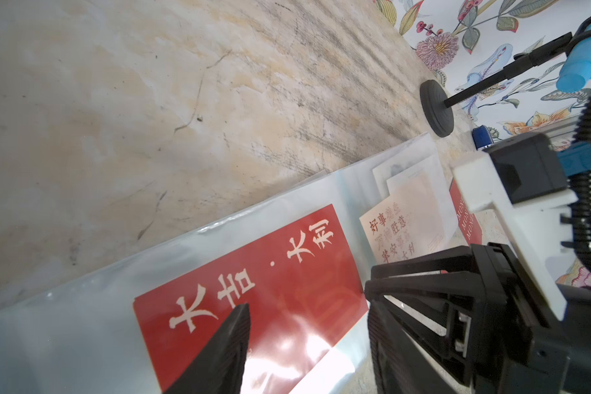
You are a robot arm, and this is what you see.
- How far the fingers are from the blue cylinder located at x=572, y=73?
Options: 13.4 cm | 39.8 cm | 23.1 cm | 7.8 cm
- 39.8 cm
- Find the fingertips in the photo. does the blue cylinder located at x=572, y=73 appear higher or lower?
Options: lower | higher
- higher
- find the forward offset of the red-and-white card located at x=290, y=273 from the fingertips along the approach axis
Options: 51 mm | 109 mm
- 51 mm
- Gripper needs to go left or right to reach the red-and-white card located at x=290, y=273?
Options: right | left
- left
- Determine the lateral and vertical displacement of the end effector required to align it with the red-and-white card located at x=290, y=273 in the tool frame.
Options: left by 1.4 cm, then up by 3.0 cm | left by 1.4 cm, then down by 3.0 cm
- left by 1.4 cm, then down by 3.0 cm
